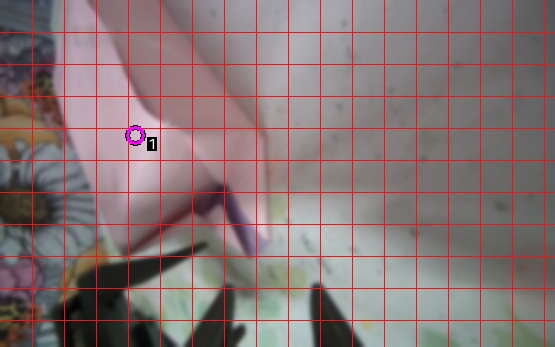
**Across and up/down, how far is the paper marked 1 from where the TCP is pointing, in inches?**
Left: 3.2 inches, up: 2.3 inches.

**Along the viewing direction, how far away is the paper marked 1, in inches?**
4.6 inches.

